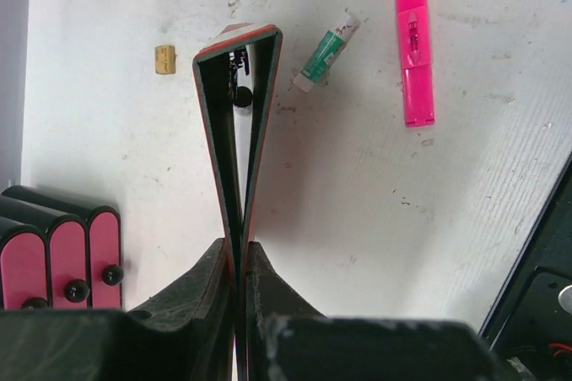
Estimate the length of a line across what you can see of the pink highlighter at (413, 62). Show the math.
Physical size ≈ 2.4 cm
Edges: (402, 63), (430, 61)
Size in the image = √((430 - 402)² + (63 - 61)²) = 28 px
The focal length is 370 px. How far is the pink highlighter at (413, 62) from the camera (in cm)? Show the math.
Distance = focal length · physical size / size in the image = 370 · 2.4 / 28 = 31.7 cm
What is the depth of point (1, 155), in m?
0.631
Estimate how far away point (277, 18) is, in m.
0.390
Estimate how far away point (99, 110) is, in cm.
52.3
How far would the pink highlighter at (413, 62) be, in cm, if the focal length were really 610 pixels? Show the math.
Distance = focal length · physical size / size in the image = 610 · 2.4 / 28 = 52.3 cm
